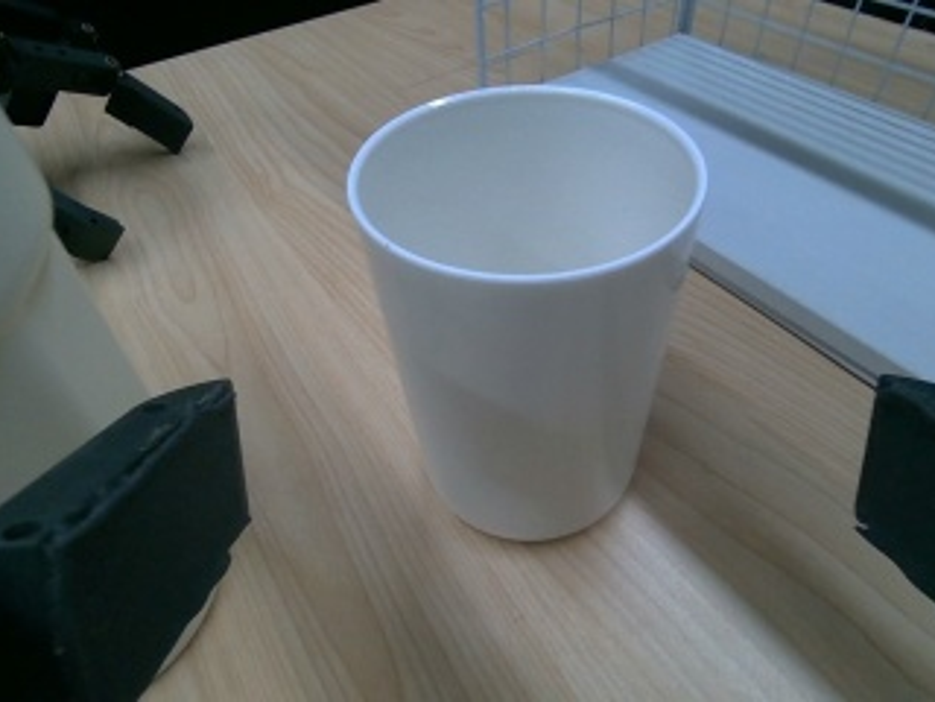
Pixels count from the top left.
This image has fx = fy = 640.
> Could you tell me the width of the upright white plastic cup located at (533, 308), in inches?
2.5
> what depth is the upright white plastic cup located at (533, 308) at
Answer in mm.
111
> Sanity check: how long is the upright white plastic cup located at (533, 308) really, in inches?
4.5
